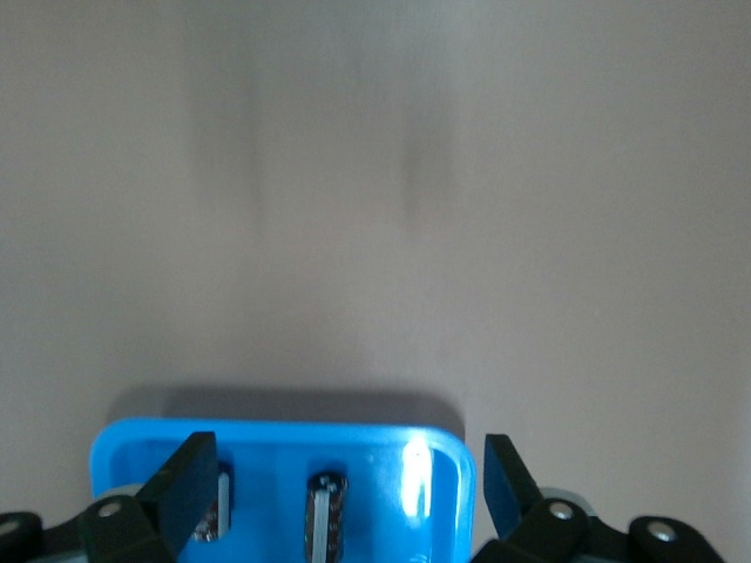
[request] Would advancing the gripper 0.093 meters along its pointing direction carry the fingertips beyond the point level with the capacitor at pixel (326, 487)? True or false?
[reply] false
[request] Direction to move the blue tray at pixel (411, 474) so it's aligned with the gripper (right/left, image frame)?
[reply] left
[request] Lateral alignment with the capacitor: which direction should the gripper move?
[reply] left
